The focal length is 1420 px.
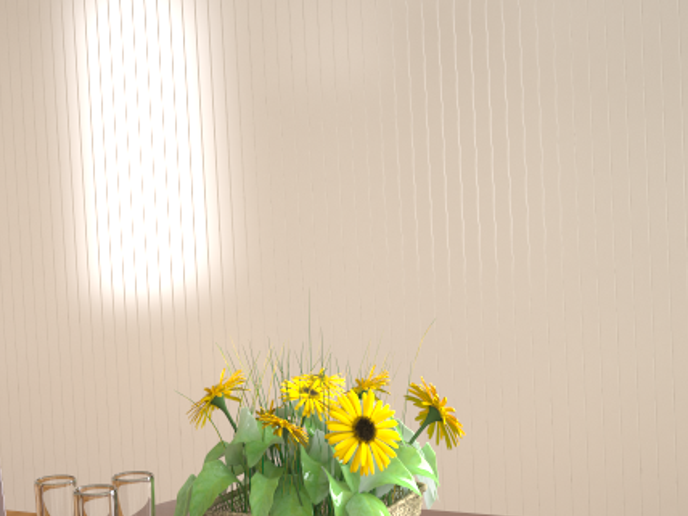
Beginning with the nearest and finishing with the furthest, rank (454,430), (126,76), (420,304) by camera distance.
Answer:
(454,430) → (420,304) → (126,76)

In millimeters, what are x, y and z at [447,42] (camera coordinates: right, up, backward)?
(311, 656, -4389)

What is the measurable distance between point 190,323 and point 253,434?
341cm

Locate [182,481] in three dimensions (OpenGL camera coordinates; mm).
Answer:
(-564, -780, -4930)

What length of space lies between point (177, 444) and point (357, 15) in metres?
1.60

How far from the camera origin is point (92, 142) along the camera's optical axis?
197 inches

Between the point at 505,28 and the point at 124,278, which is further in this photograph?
the point at 124,278

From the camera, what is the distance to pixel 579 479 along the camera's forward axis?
4.31m

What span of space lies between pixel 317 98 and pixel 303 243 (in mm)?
472

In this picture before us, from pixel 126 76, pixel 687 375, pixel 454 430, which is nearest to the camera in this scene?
pixel 454 430

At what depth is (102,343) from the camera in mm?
5038

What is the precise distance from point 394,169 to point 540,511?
3.72 feet

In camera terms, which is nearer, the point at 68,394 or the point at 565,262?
the point at 565,262

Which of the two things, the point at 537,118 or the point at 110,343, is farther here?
the point at 110,343

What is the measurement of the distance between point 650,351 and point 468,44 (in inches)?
41.5

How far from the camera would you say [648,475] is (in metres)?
4.22

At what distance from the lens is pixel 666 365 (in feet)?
13.7

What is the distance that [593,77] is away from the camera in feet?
13.8

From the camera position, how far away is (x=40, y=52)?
16.6 feet

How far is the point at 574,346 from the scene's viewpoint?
4.29m

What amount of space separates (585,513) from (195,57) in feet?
6.36

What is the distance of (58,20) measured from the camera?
5021 millimetres

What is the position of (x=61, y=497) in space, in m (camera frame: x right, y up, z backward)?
(-0.28, -0.24, -1.38)
